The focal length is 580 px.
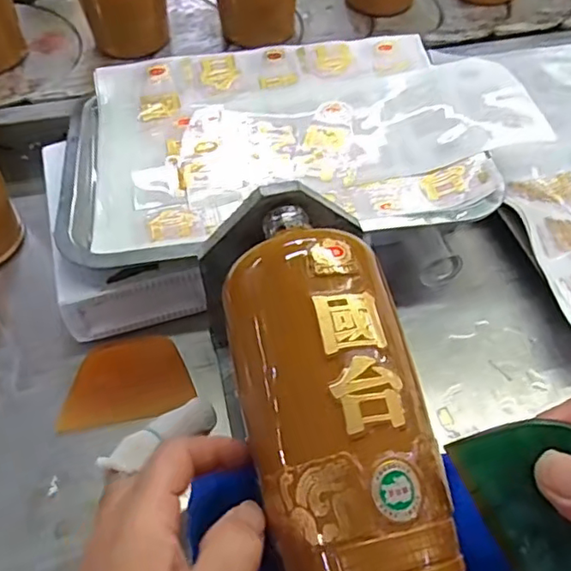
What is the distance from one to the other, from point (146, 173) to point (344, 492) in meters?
0.29

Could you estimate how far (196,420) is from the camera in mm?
291

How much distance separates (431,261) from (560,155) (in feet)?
0.62

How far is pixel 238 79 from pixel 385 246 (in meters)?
0.18

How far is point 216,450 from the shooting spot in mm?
265

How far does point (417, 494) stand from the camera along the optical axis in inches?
9.09

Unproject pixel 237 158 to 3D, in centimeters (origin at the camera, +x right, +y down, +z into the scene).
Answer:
(-3.7, -9.6, 43.8)

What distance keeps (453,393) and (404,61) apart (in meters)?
0.28

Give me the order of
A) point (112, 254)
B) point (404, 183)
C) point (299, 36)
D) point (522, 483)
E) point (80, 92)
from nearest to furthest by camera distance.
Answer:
point (522, 483), point (112, 254), point (404, 183), point (80, 92), point (299, 36)

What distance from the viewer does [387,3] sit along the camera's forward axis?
59.6cm

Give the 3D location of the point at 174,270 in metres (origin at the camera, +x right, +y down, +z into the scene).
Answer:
(-0.074, -0.010, 0.385)

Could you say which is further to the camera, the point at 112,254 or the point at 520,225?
the point at 520,225

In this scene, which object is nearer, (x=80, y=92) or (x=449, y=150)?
(x=449, y=150)

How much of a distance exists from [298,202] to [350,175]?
0.401ft

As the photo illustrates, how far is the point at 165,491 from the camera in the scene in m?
0.23

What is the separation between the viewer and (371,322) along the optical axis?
257mm

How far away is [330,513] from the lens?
8.88 inches

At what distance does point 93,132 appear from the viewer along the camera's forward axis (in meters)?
0.45

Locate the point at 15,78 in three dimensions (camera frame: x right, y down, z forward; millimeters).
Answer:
(-257, -197, 552)

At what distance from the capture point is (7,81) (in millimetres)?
550

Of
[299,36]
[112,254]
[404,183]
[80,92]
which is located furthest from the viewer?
[299,36]

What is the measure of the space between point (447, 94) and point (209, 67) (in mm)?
196

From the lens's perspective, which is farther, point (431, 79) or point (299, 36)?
point (299, 36)
